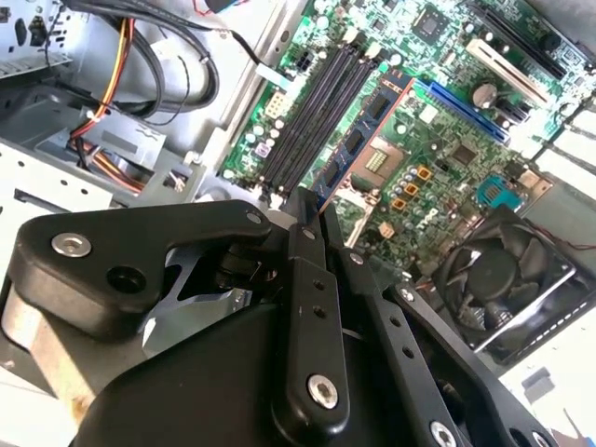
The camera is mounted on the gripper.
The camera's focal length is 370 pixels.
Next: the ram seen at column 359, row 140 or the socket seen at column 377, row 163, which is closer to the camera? The ram
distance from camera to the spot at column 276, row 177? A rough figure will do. 338 millimetres
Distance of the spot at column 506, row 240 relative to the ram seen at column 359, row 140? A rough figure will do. 210 millimetres
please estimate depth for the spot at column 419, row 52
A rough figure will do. 293 millimetres
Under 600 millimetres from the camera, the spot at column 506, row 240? Yep
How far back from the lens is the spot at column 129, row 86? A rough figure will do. 309 millimetres
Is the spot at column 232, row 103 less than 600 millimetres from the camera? Yep
